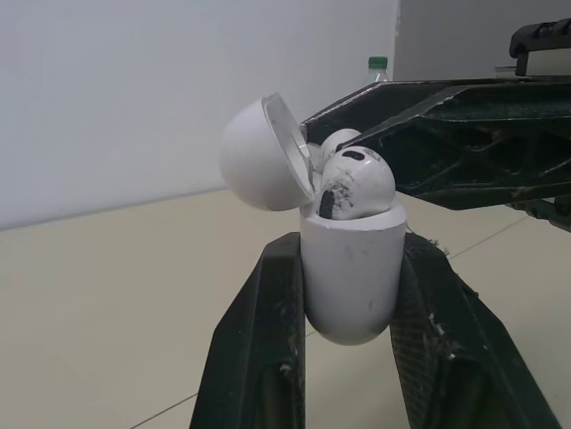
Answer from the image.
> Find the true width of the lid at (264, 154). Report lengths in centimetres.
1.7 centimeters.
